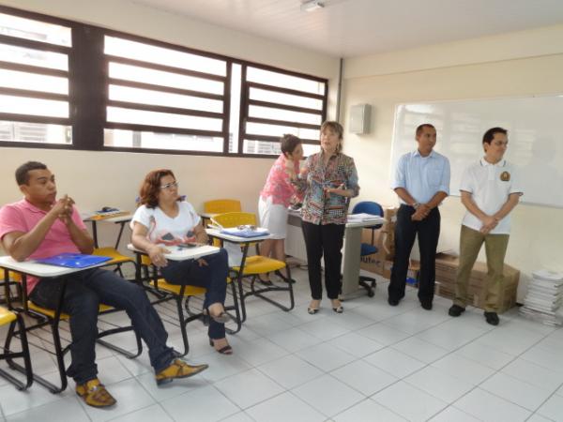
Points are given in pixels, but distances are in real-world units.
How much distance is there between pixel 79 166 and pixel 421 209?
10.1 feet

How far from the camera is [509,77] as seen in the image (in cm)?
426

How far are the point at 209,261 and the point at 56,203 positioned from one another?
37.9 inches

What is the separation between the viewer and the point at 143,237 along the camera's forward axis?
2672 mm

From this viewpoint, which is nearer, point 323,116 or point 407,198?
point 407,198

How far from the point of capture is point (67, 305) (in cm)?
223

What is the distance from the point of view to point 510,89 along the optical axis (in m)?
4.26

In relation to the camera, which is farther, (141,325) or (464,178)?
(464,178)

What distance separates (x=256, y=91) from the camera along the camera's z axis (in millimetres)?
5137

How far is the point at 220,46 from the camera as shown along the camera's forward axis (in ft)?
15.1

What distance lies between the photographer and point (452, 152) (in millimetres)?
4707

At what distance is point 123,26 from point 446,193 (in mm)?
3282

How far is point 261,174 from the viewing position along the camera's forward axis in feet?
17.1

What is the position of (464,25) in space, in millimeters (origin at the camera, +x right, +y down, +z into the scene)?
(1767, -1785, 4078)

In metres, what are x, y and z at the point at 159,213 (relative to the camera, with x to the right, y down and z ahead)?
(-0.81, 0.02, 2.81)

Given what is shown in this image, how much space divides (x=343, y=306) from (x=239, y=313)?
3.48 ft

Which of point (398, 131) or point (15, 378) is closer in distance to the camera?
point (15, 378)

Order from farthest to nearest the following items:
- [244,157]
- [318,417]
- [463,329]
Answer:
[244,157], [463,329], [318,417]

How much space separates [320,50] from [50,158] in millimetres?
3406

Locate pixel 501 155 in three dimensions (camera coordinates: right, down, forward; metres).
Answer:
(1.83, -0.47, 3.53)

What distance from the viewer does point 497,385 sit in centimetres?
258

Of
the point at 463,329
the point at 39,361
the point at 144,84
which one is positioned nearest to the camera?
the point at 39,361

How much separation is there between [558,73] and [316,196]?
2608mm
